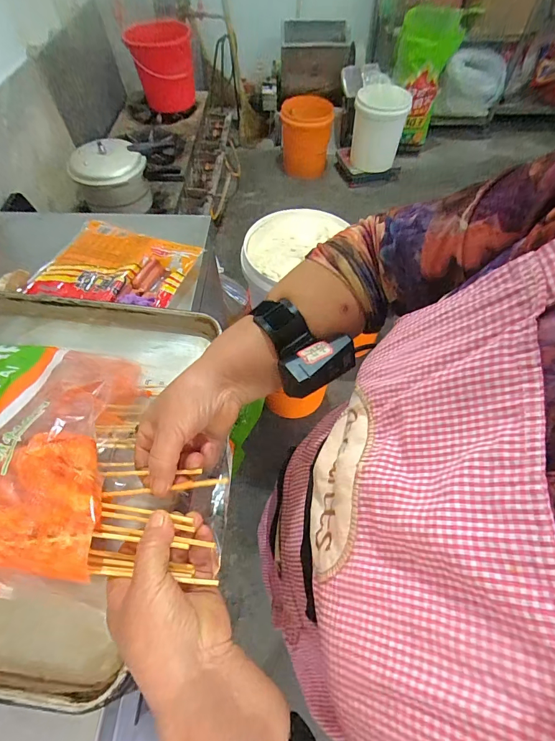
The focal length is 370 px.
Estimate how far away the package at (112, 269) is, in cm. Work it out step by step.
Opposite edges: (25, 291), (201, 250)
Physical span ≈ 36.1 cm
Span in the image = √((201 - 25)² + (291 - 250)²) = 181 px
Distance = focal length · physical span / span in the image = 370 · 36.1 / 181 = 73.8 cm
